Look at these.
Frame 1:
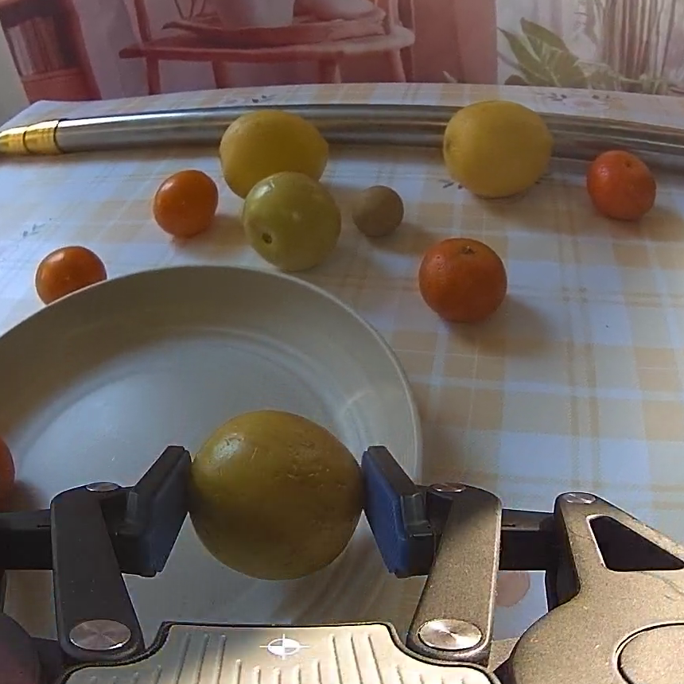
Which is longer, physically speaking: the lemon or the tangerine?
lemon

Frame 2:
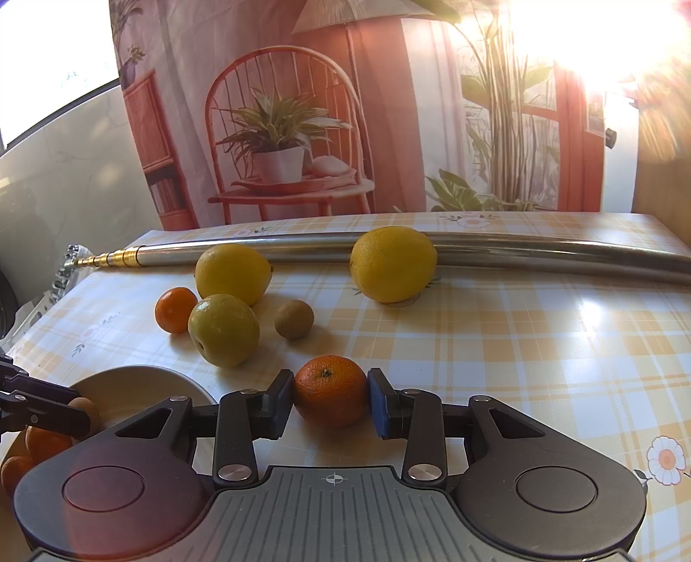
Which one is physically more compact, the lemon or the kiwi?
kiwi

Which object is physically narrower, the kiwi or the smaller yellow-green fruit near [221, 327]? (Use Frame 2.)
kiwi

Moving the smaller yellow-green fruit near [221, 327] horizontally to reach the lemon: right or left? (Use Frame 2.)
right

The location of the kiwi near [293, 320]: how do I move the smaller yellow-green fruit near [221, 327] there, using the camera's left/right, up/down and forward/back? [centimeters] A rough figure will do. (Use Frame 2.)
4 to the right / 0 up / 3 forward

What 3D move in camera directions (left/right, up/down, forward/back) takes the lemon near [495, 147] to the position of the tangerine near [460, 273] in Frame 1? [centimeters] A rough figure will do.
4 to the left / 7 down / 5 back

